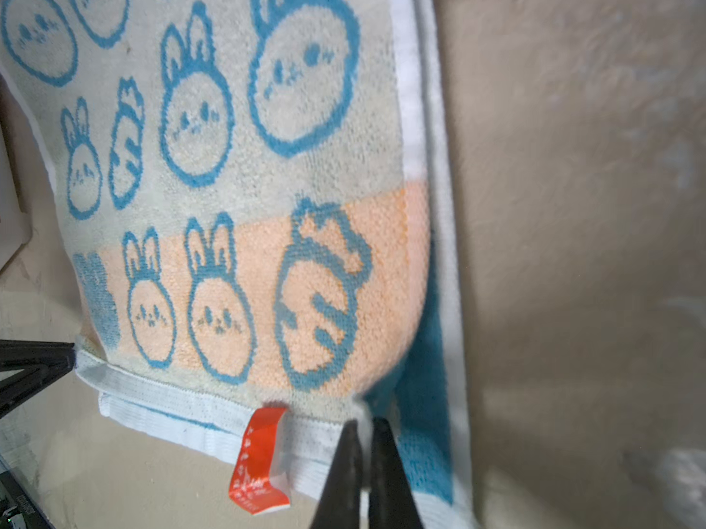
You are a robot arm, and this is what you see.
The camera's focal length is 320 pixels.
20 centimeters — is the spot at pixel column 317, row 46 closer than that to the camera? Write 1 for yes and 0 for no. 1
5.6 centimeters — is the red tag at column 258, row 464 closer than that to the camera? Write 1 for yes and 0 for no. 0
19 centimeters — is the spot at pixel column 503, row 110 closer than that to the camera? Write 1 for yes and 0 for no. 1
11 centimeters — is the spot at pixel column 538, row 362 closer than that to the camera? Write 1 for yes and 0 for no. 1
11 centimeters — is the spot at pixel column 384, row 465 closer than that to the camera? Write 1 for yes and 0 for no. 1
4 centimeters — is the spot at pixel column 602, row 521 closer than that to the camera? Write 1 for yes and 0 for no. 0
